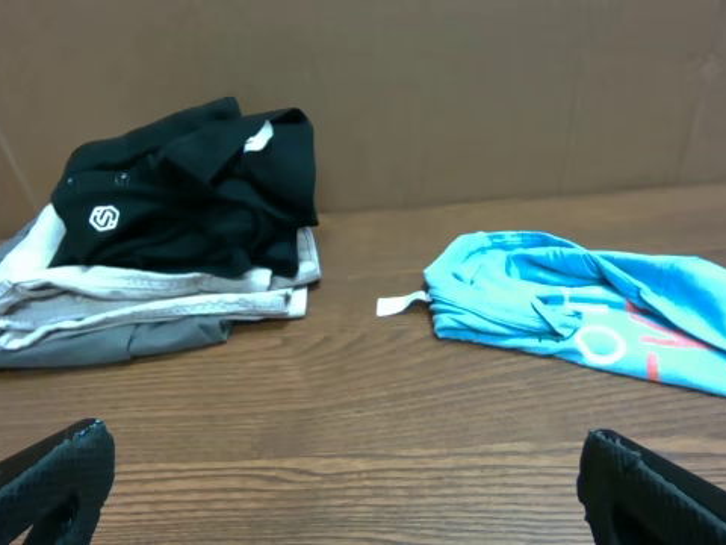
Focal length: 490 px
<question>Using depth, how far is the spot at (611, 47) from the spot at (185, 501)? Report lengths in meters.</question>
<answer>0.586 m</answer>
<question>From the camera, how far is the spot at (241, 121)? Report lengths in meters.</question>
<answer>0.452 m</answer>
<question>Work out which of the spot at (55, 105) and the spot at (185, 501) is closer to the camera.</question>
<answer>the spot at (185, 501)</answer>
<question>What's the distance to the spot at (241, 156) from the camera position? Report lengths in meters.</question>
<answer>0.416 m</answer>
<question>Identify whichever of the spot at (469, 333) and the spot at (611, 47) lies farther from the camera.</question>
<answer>the spot at (611, 47)</answer>
